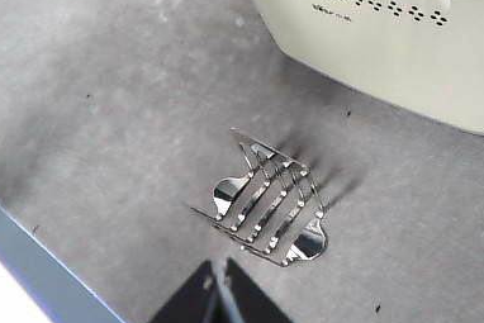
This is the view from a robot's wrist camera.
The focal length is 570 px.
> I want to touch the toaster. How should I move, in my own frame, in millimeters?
131 mm to the right, 36 mm up and 209 mm forward
